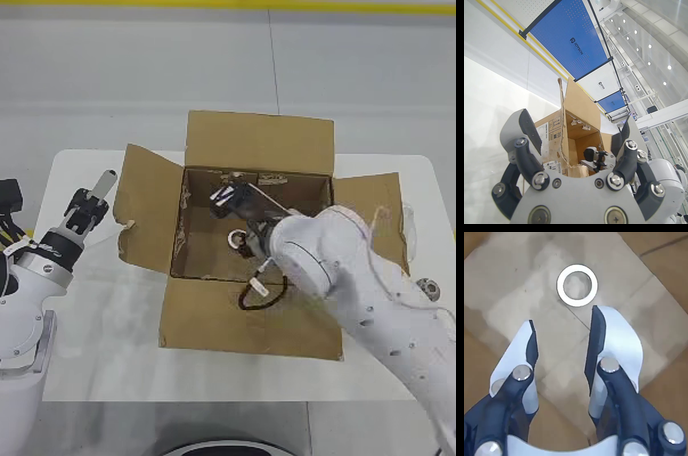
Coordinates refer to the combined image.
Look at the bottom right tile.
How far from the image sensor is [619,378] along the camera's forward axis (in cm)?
8.7

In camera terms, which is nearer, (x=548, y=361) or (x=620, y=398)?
(x=620, y=398)

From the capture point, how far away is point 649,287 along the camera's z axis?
10.04 inches

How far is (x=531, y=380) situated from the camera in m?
0.09

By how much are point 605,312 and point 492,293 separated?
0.578 feet

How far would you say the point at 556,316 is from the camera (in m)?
0.25

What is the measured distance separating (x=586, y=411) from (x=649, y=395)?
0.292ft

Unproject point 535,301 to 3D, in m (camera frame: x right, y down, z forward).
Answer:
(-0.049, -0.051, 0.244)

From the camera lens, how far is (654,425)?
3.09 inches

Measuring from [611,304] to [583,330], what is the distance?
5.0 centimetres

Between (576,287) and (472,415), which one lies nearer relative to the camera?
(472,415)

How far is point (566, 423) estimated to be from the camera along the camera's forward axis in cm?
28.8

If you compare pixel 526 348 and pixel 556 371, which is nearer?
pixel 526 348

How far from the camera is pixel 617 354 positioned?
98mm

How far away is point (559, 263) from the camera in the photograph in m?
0.23

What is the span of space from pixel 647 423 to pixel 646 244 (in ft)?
0.62

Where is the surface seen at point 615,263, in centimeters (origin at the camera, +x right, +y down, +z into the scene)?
(5.1, -10.0, 24.1)
